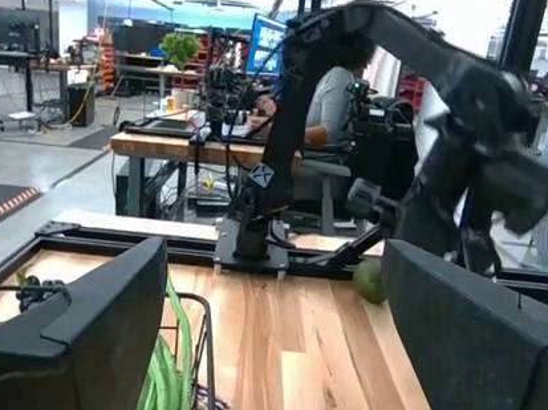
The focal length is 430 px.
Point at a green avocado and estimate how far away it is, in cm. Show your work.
Position in the image: (366, 275)
Endpoints: (365, 260), (370, 301)
Size in pixels = √((370 − 365)² + (301 − 260)²) = 41 px
Physical size ≈ 6.8 cm
Depth = focal length × physical size ÷ size in pixels = 430 × 6.8 ÷ 41 = 71.3 cm
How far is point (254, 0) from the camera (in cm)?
503.6
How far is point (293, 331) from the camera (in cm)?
59.6
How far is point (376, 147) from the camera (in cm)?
170.6
